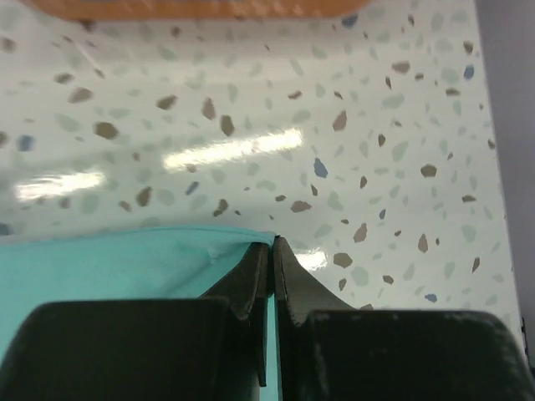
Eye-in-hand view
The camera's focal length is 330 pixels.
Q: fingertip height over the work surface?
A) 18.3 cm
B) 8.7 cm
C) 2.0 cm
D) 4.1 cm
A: A
